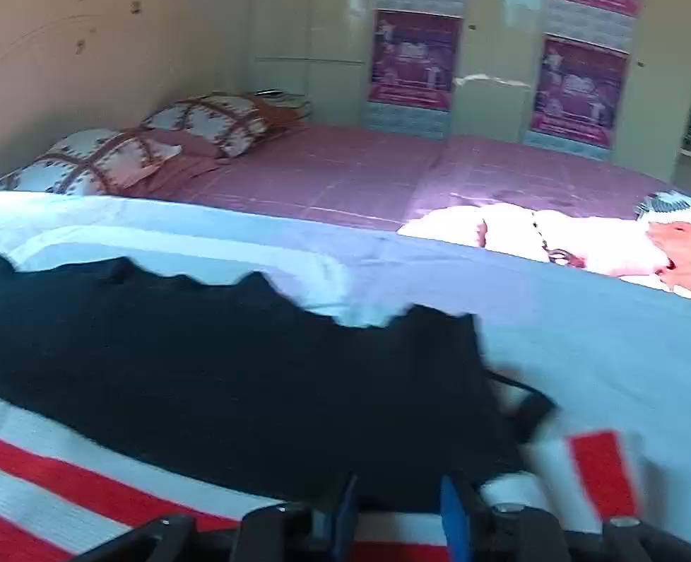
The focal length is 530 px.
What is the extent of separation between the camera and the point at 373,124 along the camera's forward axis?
249.2 cm

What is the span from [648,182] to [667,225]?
591mm

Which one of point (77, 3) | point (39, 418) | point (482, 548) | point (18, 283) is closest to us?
point (482, 548)

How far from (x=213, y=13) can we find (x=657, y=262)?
77.97 inches

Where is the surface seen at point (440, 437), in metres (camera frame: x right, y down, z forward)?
(0.033, 0.054, 0.175)

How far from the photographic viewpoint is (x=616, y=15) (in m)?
1.943

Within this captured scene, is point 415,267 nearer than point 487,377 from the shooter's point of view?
No

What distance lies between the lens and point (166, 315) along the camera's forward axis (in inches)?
10.01

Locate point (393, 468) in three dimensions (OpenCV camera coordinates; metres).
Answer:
(0.015, 0.061, 0.163)

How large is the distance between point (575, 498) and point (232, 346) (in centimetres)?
15.7

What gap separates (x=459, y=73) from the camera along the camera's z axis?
2.281 meters

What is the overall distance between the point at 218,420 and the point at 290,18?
2550mm

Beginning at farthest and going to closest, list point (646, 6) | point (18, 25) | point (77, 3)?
point (646, 6), point (77, 3), point (18, 25)

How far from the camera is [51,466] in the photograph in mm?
151

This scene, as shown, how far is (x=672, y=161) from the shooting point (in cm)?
215.4

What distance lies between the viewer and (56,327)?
0.243 meters

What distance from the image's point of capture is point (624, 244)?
1.014 m

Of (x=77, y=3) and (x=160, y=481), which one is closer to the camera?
(x=160, y=481)

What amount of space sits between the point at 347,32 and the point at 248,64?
20.33 inches

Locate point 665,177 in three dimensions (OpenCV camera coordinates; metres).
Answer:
(1.517, -0.562, 2.197)

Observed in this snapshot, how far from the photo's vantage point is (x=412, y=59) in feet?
7.567

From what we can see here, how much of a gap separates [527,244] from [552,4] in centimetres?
167.6

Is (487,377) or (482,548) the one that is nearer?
(482,548)
